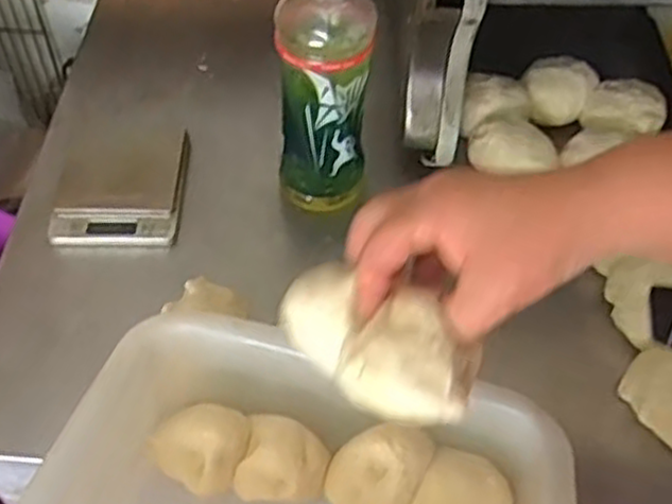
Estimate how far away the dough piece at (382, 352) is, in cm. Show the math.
Edges: (278, 313), (476, 376)
Actual size ≈ 10.1 cm
Apparent size = √((476 − 278)² + (376 − 313)²) = 208 px
Focal length ≈ 790 px
Distance from the camera = focal length × actual size / apparent size = 790 × 10.1 / 208 = 38.4 cm
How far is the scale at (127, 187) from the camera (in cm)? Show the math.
Edges: (56, 187), (184, 187)
Actual size ≈ 10.9 cm
Apparent size = 184 − 56 = 128 px
Distance from the camera = focal length × actual size / apparent size = 790 × 10.9 / 128 = 67.3 cm
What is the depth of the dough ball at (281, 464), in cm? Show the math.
Edges: (237, 466), (328, 466)
Actual size ≈ 5.6 cm
Apparent size = 328 − 237 = 91 px
Distance from the camera = focal length × actual size / apparent size = 790 × 5.6 / 91 = 48.6 cm
